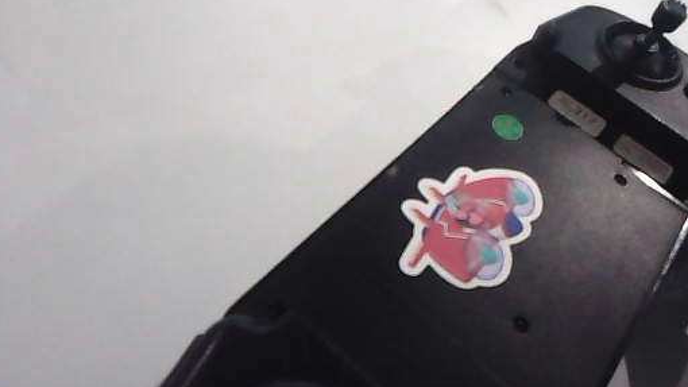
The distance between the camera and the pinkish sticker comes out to 17.5 cm.
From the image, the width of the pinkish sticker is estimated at 3.6 cm.
